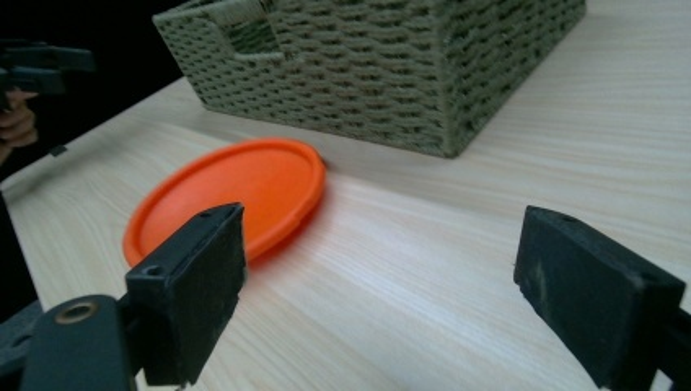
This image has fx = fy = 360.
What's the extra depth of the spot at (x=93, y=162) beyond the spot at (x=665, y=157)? Roughly 0.288 m farther from the camera.
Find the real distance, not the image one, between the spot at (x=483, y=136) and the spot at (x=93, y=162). That's roughly 0.489 m.
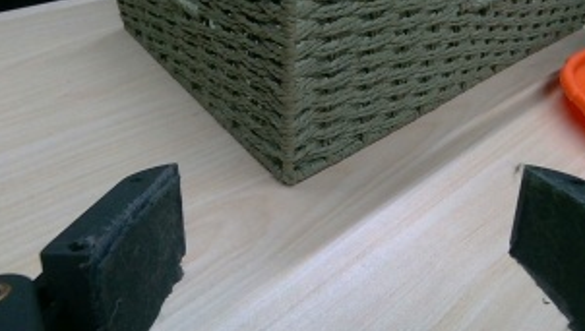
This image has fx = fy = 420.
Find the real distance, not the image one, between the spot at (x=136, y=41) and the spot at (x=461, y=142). That's roughly 0.277 m.
